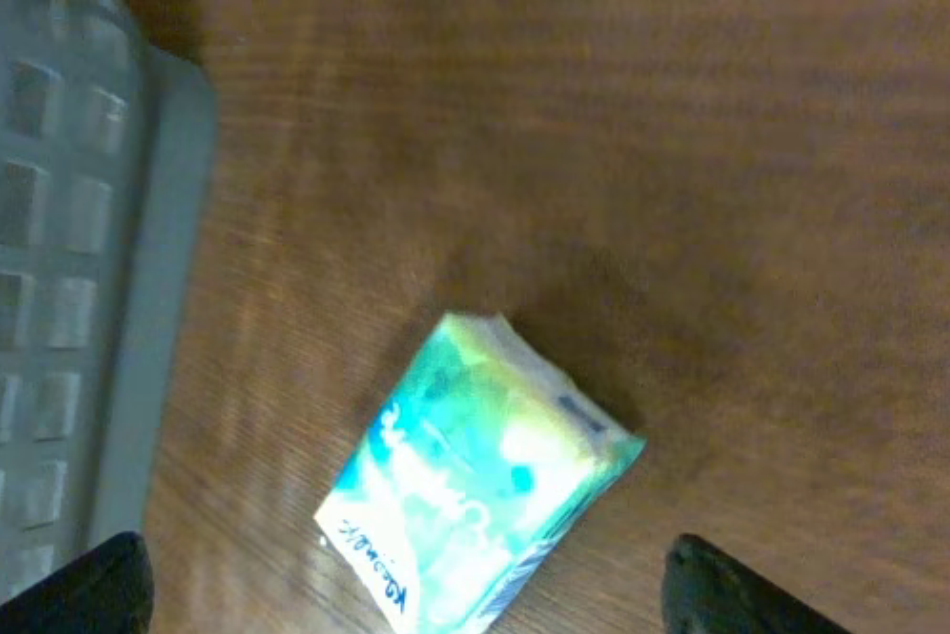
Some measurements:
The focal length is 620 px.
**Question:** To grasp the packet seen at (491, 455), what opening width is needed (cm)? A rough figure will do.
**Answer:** 5 cm, roughly.

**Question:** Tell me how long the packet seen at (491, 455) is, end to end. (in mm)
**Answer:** I'd guess 76 mm.

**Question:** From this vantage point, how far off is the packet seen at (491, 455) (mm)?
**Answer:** It's about 142 mm away.

